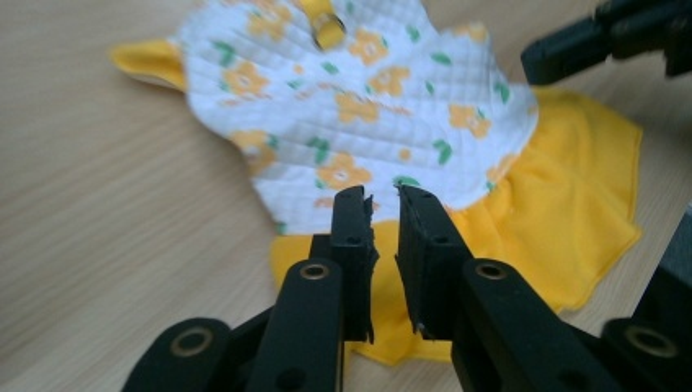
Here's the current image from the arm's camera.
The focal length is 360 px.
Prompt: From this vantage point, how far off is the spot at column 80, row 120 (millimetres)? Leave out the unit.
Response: 212

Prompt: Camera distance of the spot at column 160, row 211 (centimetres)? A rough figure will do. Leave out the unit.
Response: 19

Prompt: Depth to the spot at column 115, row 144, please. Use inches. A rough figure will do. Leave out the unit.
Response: 8

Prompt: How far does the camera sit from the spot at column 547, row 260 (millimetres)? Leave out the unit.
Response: 180

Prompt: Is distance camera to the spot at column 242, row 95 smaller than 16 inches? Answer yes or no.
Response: Yes

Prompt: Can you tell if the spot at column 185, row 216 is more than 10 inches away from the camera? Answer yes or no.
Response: No

